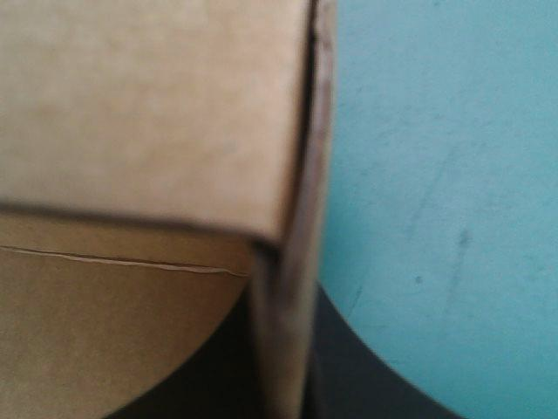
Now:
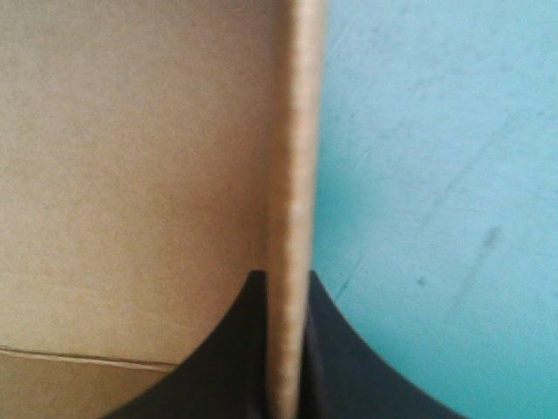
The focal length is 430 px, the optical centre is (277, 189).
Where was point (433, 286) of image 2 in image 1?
[428, 283]
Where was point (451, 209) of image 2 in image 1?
[427, 220]
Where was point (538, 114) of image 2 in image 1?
[473, 142]
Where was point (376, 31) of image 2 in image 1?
[345, 106]
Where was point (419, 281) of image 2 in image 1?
[417, 280]
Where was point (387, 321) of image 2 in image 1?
[398, 318]
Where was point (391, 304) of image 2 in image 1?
[398, 303]
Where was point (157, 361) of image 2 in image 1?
hidden
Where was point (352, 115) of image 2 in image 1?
[340, 163]
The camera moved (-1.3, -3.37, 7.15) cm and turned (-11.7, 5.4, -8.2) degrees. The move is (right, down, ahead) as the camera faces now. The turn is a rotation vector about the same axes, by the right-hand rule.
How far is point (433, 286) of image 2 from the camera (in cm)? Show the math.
Match in image 1: (428, 283)
Lens distortion: small
Without the rotation = (428, 283) rotated by (11.7, -5.4, 8.2) degrees = (373, 209)
Disparity in y = 209 - 286 = -77 px
Pixels from centre = 209 - 189 = 20 px
Depth = (focal length * move down - pixels from centre * move ahead) / disparity = (430 * (-3.37) - 20 * 7.15) / (-77) = (-1449.1 - 143) / (-77) = -1592.1 / (-77) = 20.7 cm
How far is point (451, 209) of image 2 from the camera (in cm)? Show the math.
Match in image 1: (427, 220)
Lens distortion: small
Without the rotation = (427, 220) rotated by (11.7, -5.4, 8.2) degrees = (384, 150)
Disparity in x = 384 - 451 = -67 px
Pixels from centre = 384 - 277 = 107 px
Depth = (focal length * move right - pixels from centre * move ahead) / disparity = (430 * (-1.3) - 107 * 7.15) / (-67) = (-559 - 765.05) / (-67) = -1324.05 / (-67) = 19.8 cm
